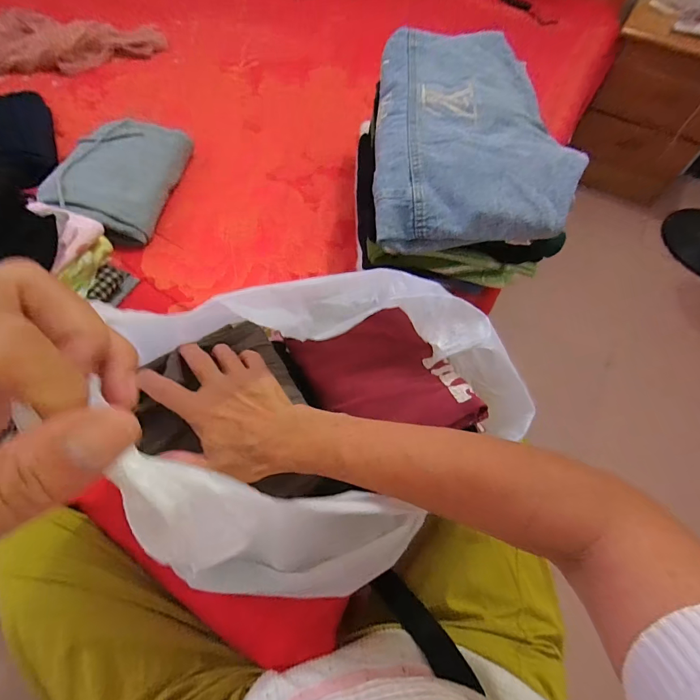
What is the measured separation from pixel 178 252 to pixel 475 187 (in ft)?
1.575

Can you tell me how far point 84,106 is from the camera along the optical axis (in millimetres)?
845

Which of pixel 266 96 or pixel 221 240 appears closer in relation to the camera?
pixel 221 240

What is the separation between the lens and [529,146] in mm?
490

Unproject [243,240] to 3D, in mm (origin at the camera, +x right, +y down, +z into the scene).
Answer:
(-186, -192, 669)

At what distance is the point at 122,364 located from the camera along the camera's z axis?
15.2 cm

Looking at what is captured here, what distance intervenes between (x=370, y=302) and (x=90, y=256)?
406 mm

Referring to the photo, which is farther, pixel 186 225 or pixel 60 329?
pixel 186 225

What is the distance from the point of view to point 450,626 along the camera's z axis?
419mm

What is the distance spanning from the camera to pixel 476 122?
536mm

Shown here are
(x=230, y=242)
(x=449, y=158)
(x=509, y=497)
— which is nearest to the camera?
(x=509, y=497)

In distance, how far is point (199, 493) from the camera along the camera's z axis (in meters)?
0.158

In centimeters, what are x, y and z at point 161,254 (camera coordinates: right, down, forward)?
(-31.6, -16.0, 64.0)

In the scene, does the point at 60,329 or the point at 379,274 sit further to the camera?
the point at 379,274

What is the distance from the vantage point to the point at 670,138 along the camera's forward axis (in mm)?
1369

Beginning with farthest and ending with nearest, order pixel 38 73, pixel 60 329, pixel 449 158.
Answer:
1. pixel 38 73
2. pixel 449 158
3. pixel 60 329

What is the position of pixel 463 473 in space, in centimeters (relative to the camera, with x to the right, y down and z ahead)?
(7.5, 8.2, 25.3)

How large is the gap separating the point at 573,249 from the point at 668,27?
2.519 feet

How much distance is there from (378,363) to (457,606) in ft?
0.929

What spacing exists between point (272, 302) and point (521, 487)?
226mm

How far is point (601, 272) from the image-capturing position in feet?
5.060

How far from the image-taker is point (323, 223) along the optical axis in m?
0.704

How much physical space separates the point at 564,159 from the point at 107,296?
2.080 ft
